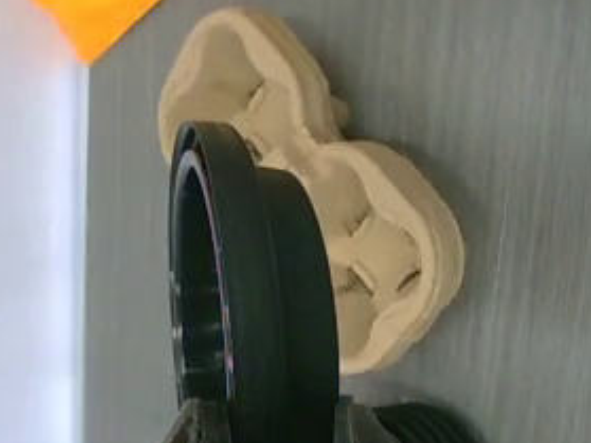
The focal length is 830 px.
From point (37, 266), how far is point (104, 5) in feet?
0.73

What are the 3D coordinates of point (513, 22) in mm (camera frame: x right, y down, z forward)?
(107, -97, 419)

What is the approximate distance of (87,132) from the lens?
26.39 inches

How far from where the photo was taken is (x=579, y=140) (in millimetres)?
398

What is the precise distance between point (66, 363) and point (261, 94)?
1.148 ft

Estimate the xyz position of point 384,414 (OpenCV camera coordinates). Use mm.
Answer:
(46, 100, 423)

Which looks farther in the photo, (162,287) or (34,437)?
(34,437)

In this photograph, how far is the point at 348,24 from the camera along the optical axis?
48.8 cm

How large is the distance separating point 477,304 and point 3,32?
42.3cm

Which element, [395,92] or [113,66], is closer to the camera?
[395,92]

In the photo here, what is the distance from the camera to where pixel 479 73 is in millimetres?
433

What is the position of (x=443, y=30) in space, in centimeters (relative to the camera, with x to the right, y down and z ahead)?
(7.7, -9.8, 44.6)

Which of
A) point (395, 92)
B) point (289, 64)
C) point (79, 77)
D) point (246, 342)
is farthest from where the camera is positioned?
point (79, 77)

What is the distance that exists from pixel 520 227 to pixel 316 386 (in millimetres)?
308

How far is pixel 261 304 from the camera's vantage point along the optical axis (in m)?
0.13

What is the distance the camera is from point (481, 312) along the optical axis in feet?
1.43

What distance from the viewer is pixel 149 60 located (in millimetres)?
612

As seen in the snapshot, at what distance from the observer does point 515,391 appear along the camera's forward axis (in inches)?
16.74

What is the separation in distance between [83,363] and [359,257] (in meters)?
0.34

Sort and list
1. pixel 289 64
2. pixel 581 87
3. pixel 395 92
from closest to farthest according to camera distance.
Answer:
pixel 581 87, pixel 289 64, pixel 395 92

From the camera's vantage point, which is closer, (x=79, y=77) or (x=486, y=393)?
(x=486, y=393)

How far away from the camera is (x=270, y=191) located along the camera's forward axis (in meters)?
0.15

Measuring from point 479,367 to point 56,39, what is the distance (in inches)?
17.07
